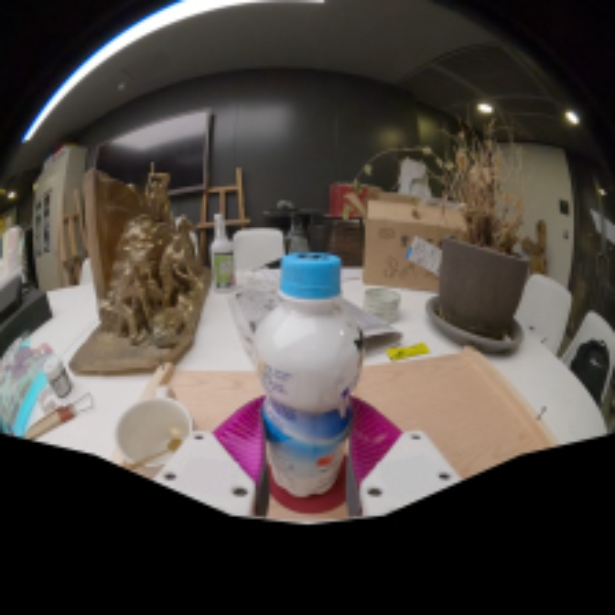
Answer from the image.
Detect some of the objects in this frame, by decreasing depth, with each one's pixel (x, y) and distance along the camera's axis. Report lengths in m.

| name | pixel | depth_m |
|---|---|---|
| wooden easel | [207, 223] | 2.037 |
| black television | [177, 146] | 1.650 |
| white chair | [253, 248] | 1.619 |
| cardboard box | [391, 229] | 0.677 |
| clear spray bottle | [223, 273] | 0.650 |
| bronze sculpture | [155, 289] | 0.405 |
| yellow label | [418, 350] | 0.403 |
| white mug | [146, 429] | 0.181 |

